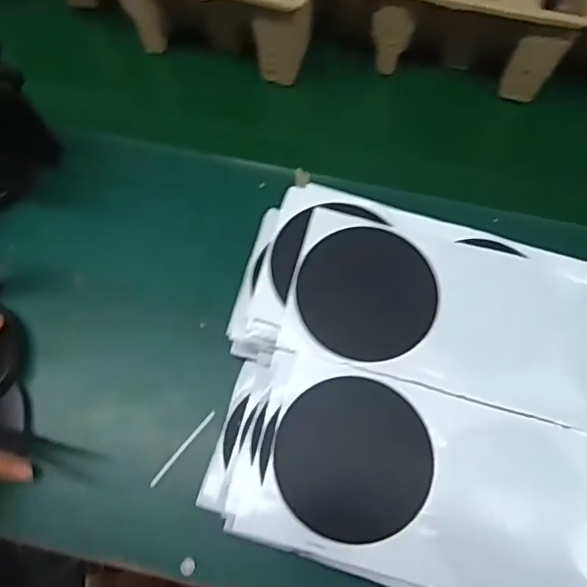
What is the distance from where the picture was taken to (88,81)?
634 mm

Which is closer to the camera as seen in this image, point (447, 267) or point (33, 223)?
point (447, 267)

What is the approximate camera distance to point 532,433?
341 millimetres

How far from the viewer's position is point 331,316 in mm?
369

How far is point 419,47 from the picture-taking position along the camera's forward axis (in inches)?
21.16

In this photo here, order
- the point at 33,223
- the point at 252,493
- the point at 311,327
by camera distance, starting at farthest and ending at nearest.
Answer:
1. the point at 33,223
2. the point at 311,327
3. the point at 252,493

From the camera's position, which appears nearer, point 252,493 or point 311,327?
point 252,493

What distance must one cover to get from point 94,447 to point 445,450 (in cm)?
26.3

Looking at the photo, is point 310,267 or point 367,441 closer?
point 367,441

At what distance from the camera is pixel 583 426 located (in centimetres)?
34.1

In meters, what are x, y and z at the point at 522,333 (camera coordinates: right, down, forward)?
(0.151, 0.026, 0.363)

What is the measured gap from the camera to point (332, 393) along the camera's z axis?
0.347 metres

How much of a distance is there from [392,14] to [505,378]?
33.3cm

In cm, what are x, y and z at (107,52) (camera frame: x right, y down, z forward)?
(-21.3, -27.6, 63.3)

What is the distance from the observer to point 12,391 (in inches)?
16.86

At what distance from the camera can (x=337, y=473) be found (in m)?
0.335

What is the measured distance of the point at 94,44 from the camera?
0.630m

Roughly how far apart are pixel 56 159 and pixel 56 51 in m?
0.195

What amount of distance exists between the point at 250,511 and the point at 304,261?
0.540 feet

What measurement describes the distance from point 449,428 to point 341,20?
421mm

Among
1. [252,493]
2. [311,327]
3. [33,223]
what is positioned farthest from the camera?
[33,223]

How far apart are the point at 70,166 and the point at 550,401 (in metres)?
0.440

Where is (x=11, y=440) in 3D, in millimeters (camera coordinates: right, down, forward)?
(-210, 109, 411)
